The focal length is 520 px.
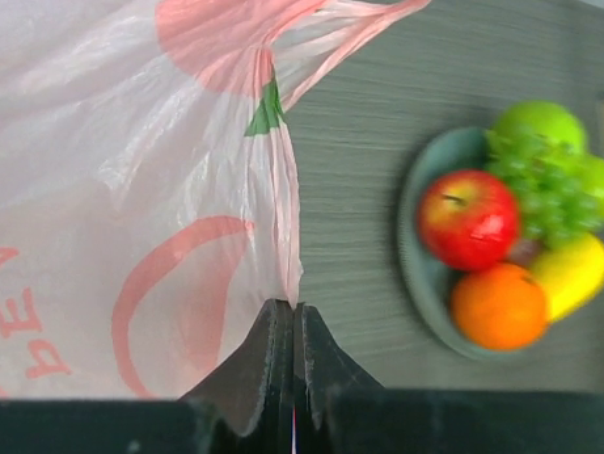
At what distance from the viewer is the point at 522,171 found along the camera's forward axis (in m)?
0.420

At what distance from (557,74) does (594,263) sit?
243 millimetres

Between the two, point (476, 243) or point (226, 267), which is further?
point (476, 243)

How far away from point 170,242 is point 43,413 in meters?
0.158

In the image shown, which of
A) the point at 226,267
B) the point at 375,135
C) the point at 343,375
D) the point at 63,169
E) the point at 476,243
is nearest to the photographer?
the point at 343,375

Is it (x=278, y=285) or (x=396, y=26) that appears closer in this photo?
(x=278, y=285)

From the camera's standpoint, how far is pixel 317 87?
0.430 metres

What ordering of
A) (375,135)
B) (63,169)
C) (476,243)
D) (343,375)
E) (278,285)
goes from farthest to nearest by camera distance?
(375,135) > (476,243) > (63,169) > (278,285) > (343,375)

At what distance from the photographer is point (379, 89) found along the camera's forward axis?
46.3 centimetres

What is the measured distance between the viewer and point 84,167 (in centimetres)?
21.2

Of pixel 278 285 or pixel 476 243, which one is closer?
pixel 278 285

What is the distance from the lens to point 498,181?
41.2 cm

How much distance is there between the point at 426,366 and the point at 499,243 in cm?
12.9

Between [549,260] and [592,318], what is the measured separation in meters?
0.160

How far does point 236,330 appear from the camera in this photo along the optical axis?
16.2 centimetres

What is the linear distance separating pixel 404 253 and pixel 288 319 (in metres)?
0.313

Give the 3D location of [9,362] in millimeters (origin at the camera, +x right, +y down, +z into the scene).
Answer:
(-129, 60, 223)

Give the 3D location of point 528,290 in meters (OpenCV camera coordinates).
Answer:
(0.184, 0.052, 0.413)

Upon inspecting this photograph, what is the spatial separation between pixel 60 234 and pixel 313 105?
26.0cm

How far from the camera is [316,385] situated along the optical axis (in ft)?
0.279

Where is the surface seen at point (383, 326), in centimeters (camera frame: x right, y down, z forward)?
(6.9, 8.4, 43.4)

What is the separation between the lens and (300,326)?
0.122 metres

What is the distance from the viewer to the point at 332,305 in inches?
16.25
